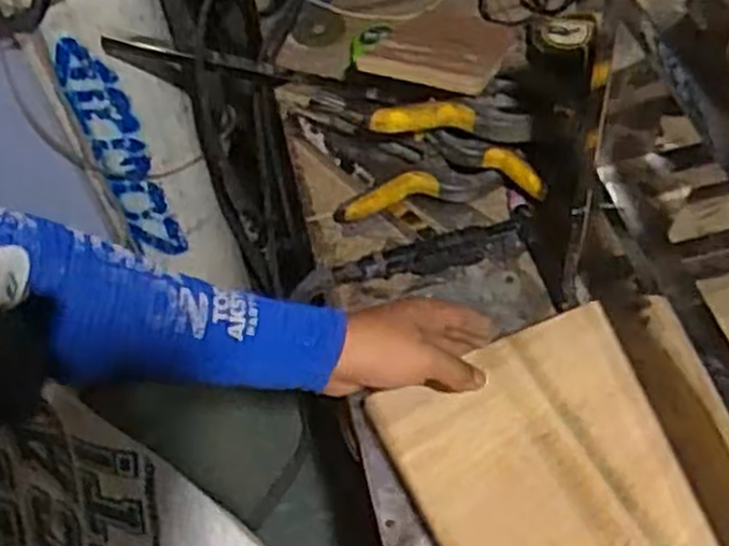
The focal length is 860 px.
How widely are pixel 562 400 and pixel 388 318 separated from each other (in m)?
0.18

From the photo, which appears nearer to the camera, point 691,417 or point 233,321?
point 233,321

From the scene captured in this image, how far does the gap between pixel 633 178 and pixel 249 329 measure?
0.31m

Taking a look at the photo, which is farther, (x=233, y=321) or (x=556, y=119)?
(x=556, y=119)

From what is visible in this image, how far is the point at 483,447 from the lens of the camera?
0.67m

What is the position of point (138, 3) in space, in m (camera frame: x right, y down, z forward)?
(-0.292, -0.348, 1.132)

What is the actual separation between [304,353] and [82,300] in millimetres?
149

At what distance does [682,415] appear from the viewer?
67.7 cm

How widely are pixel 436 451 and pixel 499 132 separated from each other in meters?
0.35

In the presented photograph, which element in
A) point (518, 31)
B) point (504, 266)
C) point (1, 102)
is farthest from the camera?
point (1, 102)

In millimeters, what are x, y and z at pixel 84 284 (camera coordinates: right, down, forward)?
(-166, 7, 513)

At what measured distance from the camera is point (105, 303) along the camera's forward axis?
0.52m

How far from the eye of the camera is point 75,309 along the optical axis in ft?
1.68

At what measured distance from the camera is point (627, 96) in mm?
991

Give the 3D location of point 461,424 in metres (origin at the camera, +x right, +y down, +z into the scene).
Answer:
(0.078, 0.120, 0.679)

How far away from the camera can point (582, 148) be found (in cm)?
93.4

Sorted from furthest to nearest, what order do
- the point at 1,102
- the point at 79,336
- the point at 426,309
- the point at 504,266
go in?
the point at 1,102
the point at 504,266
the point at 426,309
the point at 79,336

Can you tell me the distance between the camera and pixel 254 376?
1.913ft

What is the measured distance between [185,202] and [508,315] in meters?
0.73

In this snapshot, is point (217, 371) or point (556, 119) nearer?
point (217, 371)

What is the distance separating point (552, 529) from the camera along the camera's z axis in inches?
24.79

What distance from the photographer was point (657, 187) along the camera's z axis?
657 millimetres

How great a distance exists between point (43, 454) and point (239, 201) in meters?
1.13
